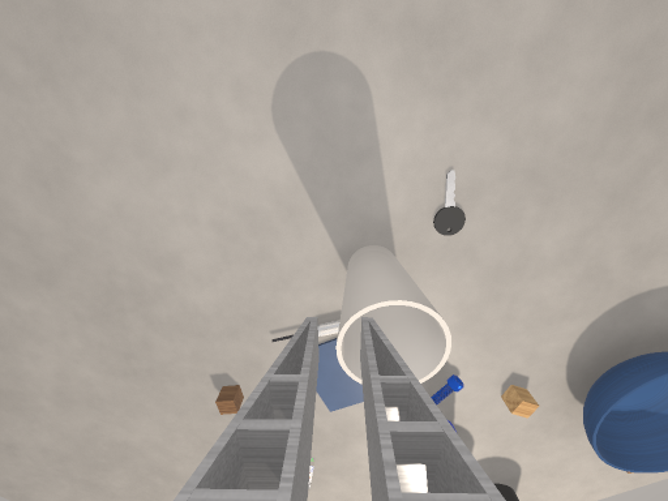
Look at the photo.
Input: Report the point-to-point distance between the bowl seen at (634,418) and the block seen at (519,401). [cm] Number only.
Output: 15
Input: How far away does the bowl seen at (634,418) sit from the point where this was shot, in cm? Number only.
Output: 31
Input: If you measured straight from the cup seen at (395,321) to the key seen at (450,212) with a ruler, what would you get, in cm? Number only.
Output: 10
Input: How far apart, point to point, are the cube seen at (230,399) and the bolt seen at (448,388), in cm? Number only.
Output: 24
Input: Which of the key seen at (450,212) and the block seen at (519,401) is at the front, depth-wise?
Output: key
